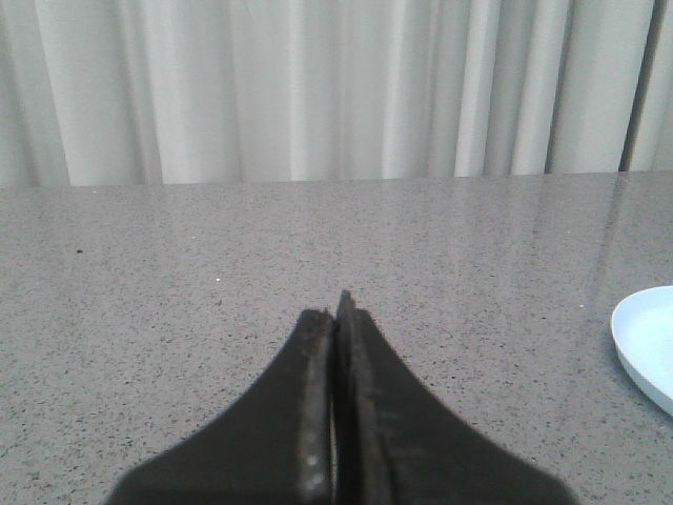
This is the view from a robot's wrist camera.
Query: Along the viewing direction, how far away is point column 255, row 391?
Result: 8.2 centimeters.
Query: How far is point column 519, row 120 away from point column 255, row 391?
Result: 73.8 centimeters.
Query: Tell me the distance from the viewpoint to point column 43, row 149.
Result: 73.2 centimeters.
